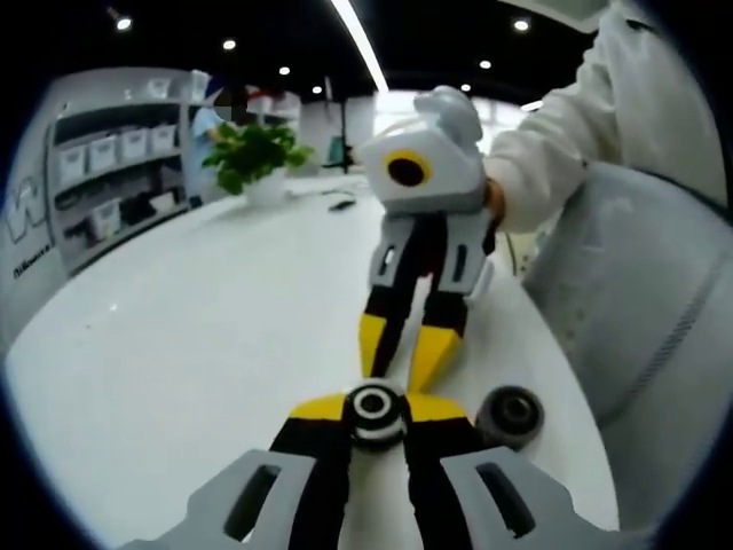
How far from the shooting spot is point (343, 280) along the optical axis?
0.921 ft

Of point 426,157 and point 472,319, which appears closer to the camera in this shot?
point 426,157

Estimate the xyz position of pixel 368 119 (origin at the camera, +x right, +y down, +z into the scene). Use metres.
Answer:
(-0.071, -3.135, 4.015)

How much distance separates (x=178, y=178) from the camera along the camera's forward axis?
188.2cm

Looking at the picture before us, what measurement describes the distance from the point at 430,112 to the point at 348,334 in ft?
0.58

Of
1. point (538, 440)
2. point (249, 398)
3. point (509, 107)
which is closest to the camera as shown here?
point (538, 440)

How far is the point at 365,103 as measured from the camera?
3918 mm

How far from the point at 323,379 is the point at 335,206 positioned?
1.724 ft

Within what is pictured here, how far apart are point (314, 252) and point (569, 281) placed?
34.4 centimetres

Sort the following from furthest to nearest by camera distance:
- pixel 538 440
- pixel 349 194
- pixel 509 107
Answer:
pixel 509 107
pixel 349 194
pixel 538 440

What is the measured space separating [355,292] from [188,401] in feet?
0.63

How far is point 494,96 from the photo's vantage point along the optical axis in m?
3.44

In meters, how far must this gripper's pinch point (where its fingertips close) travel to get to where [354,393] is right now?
0.02

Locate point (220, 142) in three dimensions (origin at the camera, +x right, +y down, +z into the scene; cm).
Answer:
(-47.2, -43.0, 56.2)

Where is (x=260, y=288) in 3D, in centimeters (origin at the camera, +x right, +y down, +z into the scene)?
(-13.1, 0.9, 26.7)

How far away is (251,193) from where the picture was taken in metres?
0.67

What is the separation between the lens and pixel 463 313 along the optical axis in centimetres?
13.6

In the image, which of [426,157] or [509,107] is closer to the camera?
[426,157]

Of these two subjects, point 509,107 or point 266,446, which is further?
point 509,107

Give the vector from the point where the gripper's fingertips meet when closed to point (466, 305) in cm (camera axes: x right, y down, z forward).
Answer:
(5.3, -4.4, 2.1)

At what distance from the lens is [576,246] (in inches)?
8.00

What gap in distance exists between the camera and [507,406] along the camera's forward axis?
109 mm

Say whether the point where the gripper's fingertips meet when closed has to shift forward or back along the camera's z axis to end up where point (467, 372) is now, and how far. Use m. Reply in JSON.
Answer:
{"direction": "forward", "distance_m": 0.042}

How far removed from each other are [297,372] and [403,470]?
0.10m

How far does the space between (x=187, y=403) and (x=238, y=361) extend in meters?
0.06

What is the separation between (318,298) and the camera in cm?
24.7

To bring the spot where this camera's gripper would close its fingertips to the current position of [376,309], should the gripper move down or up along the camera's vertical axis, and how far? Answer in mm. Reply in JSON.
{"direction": "up", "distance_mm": 39}
